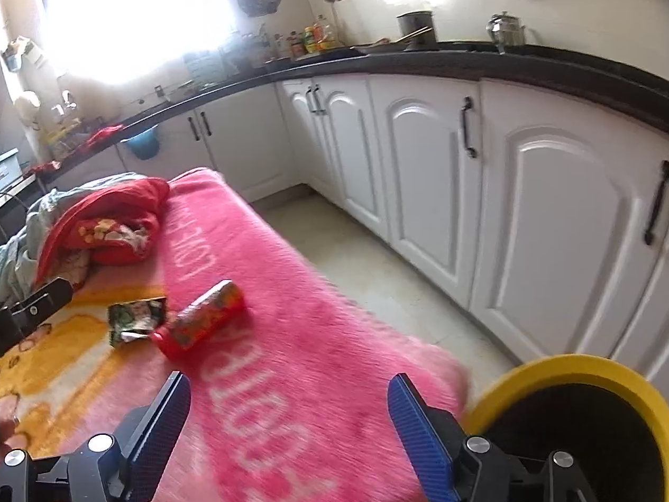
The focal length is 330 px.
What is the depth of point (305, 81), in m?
1.089
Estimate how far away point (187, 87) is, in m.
1.562
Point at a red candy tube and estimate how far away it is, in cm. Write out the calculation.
Position in the image: (222, 302)
Endpoints: (159, 350), (239, 289)
Size in pixels = √((239 - 159)² + (350 - 289)²) = 101 px
Physical size ≈ 9.0 cm
Distance from the camera = focal length · physical size / size in pixels = 330 · 9.0 / 101 = 29.4 cm
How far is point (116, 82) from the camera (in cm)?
150.1
